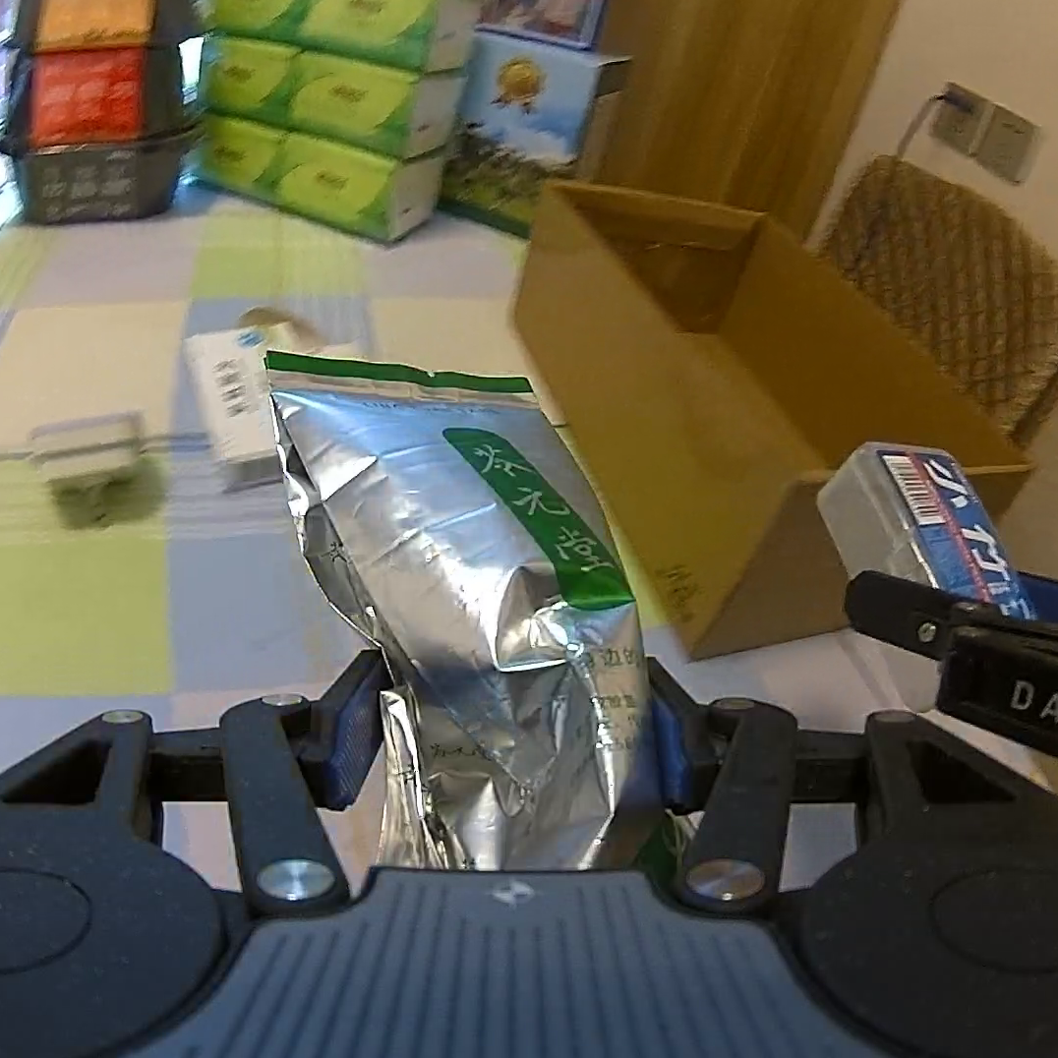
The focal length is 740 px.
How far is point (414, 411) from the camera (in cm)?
16.3
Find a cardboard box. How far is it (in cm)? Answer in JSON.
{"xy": [683, 379], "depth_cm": 35.9}
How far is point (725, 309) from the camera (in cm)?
63.8
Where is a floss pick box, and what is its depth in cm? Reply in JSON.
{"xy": [929, 514], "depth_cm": 19.8}
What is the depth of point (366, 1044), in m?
0.041
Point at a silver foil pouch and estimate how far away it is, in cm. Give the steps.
Pixel: (468, 555)
Endpoints: (371, 642), (614, 548)
Apparent size = √((614 − 371)² + (642 − 548)²) = 261 px
Real size ≈ 5.0 cm
Depth = focal length × real size / apparent size = 740 × 5.0 / 261 = 14.2 cm
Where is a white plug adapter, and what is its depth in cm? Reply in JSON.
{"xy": [86, 448], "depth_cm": 32.4}
